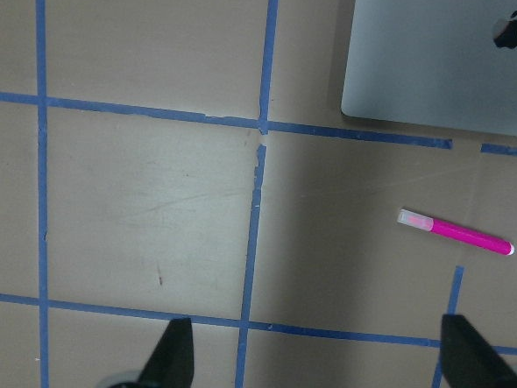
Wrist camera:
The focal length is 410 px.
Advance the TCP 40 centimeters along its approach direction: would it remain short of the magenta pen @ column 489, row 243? no
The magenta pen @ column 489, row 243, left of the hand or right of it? right
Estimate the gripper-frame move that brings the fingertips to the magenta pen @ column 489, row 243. 21.8 centimeters right / 4.8 centimeters down / 29.6 centimeters forward
